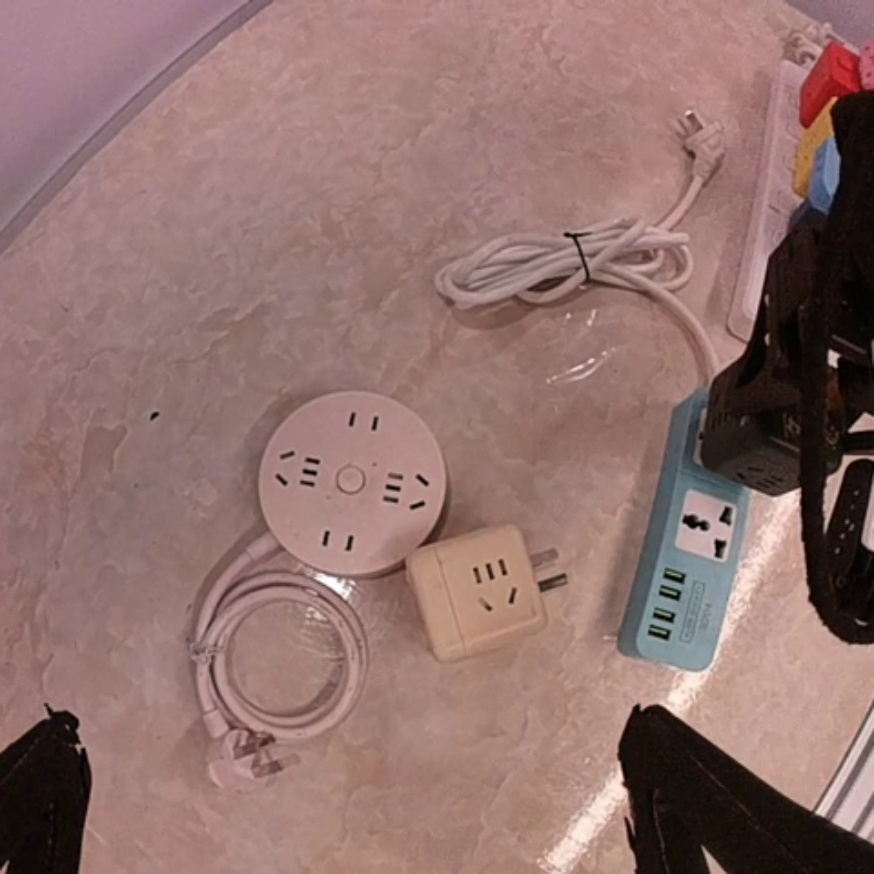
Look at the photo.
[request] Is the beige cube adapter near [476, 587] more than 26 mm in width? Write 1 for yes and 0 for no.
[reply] 1
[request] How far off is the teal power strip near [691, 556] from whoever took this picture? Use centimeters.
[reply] 30.7 cm
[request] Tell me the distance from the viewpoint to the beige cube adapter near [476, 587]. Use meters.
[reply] 0.290 m
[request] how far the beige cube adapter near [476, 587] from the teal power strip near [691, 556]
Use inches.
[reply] 4.9 in
